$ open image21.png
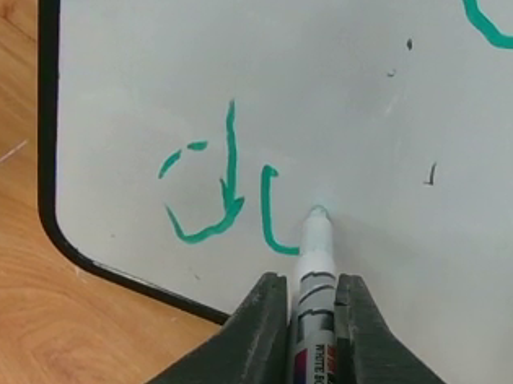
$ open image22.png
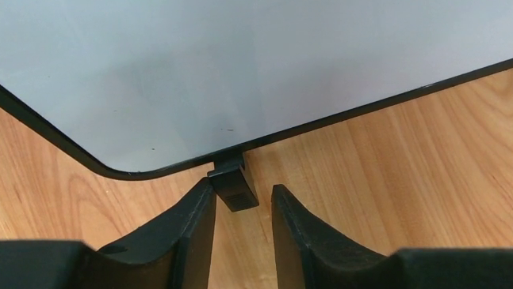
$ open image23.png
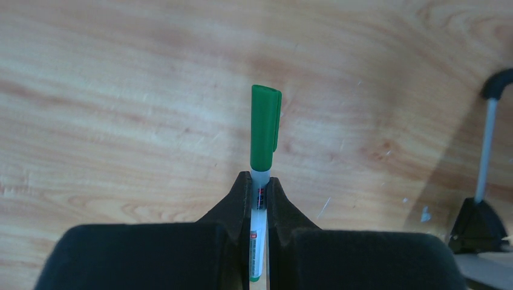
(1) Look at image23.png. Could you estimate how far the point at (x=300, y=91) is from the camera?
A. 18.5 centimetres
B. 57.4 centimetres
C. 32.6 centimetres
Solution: A
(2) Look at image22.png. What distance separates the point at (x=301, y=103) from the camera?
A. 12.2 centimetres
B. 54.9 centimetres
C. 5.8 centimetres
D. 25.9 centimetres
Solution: A
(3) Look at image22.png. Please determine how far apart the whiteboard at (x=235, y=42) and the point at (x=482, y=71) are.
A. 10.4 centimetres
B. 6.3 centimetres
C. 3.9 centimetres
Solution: A
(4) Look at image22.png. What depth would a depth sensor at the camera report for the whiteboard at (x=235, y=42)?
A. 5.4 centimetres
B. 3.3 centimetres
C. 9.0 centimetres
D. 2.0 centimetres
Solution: C
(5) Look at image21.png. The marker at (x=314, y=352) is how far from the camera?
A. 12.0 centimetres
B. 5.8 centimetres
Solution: A
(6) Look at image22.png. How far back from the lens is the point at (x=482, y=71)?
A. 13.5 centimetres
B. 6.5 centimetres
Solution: A
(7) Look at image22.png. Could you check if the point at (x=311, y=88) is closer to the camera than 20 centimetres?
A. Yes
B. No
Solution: A
